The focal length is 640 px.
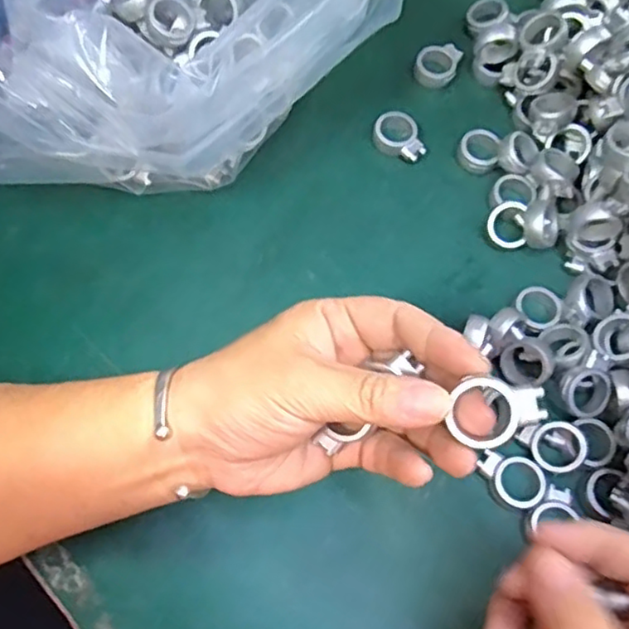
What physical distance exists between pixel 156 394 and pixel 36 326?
131mm

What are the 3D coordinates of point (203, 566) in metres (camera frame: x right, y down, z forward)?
(-0.053, 0.120, 0.294)

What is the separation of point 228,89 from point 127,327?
141 mm

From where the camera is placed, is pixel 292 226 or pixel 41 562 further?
pixel 292 226

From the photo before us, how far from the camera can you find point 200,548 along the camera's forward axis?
29.8cm

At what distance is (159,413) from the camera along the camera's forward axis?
0.821 feet

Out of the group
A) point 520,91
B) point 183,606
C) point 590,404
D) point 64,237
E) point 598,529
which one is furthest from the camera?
point 520,91

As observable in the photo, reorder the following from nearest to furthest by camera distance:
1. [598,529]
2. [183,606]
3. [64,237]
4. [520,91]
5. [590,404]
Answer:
[598,529]
[183,606]
[590,404]
[64,237]
[520,91]

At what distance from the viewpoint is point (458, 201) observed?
0.396m

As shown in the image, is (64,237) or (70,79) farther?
(64,237)

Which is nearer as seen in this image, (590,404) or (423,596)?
(423,596)

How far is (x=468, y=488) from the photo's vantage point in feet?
1.049

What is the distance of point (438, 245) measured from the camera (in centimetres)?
38.4

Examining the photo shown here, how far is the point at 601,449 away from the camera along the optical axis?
13.09 inches

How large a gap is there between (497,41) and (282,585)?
0.348 metres

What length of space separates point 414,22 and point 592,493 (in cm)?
31.8

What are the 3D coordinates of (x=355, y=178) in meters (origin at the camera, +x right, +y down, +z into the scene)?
(0.024, -0.081, 0.398)

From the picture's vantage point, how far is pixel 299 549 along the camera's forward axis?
30.0 centimetres

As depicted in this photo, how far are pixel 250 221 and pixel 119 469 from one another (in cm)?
17.6

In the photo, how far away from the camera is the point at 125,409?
254 mm

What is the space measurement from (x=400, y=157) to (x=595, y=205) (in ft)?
0.377

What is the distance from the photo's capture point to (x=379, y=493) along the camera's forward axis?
0.319m

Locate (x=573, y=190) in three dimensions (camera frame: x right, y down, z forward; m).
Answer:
(0.146, -0.070, 0.380)
